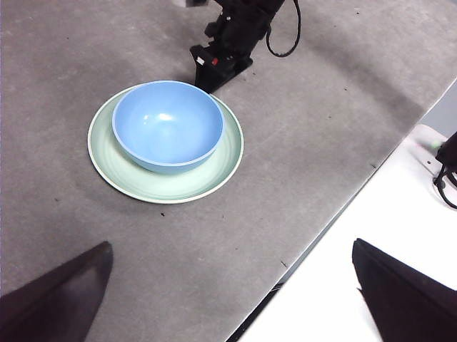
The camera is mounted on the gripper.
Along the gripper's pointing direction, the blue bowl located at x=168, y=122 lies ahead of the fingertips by 35 cm.
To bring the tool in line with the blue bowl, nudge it left.
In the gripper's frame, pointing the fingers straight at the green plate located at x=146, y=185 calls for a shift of 11 cm left and 9 cm down.
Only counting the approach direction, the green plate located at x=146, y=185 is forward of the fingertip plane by 27 cm.
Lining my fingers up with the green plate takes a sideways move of 11 cm left.
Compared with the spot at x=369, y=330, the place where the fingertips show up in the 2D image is higher.
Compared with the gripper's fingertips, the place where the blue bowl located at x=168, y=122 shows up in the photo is higher.
